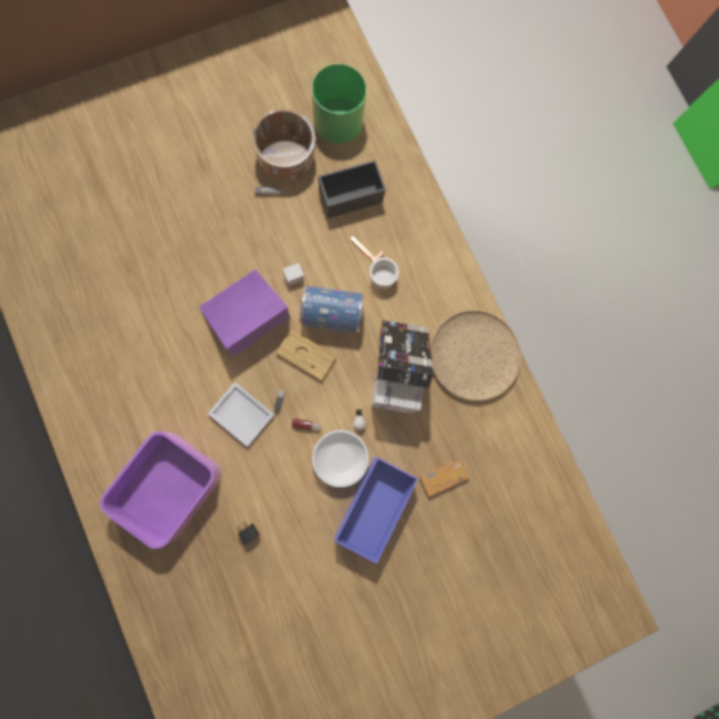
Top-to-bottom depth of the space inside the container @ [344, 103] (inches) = 4.0
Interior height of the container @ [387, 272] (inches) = 1.1
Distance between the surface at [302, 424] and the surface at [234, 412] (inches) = 5.0
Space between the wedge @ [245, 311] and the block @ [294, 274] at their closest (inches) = 1.3
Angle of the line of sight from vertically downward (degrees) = 10
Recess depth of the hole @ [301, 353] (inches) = 0.3
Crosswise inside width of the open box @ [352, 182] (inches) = 2.2
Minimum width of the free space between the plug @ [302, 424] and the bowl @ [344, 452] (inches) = 0.8
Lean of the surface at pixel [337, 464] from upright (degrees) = 89
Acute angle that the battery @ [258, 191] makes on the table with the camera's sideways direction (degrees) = 1
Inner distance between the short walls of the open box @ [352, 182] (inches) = 4.2
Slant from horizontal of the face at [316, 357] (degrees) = 0
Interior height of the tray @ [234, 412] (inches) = 0.3
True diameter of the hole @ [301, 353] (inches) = 1.0
